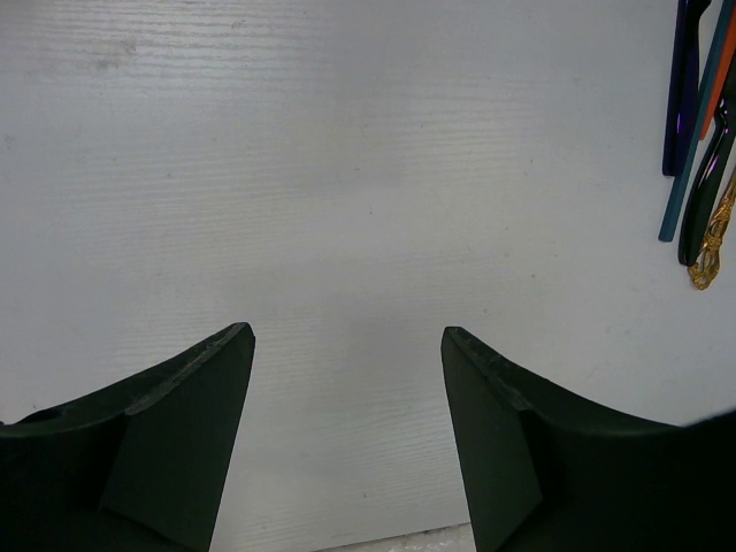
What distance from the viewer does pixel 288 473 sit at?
11.72 inches

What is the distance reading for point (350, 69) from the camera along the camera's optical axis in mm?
242

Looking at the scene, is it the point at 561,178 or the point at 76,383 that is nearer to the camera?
the point at 76,383

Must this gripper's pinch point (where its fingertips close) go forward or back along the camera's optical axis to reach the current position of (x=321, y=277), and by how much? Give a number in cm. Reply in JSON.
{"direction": "forward", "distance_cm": 11.9}

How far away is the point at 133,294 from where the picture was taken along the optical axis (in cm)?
25.1

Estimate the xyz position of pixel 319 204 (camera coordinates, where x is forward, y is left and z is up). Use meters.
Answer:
(0.257, 0.025, 0.045)

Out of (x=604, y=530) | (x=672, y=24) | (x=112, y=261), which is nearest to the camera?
(x=604, y=530)

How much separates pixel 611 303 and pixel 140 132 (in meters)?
0.31

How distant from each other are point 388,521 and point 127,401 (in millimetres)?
291

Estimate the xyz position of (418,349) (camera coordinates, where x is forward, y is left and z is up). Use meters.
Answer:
(0.293, -0.035, -0.043)

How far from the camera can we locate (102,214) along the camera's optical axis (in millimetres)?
237

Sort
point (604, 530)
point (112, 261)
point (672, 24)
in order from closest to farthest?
point (604, 530)
point (112, 261)
point (672, 24)

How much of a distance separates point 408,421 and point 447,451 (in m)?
0.04

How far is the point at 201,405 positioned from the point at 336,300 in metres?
0.17

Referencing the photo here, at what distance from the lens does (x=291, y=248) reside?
26.1 centimetres

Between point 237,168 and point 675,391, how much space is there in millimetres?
358

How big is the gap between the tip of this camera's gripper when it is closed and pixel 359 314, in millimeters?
130

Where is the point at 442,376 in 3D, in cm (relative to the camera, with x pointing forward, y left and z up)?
(30.1, -5.3, -6.3)

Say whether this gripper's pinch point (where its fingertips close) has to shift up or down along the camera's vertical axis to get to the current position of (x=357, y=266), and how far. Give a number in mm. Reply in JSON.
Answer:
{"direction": "up", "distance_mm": 27}

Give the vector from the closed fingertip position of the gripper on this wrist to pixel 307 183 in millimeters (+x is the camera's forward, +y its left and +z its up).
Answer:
(104, 26, 73)

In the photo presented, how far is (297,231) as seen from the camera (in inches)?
10.19

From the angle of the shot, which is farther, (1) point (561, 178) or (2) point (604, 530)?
(1) point (561, 178)

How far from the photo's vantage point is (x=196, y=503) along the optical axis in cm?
10.2

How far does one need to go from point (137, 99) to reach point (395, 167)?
0.14 m

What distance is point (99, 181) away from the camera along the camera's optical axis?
0.765 feet

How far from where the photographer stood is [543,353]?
31.2 cm
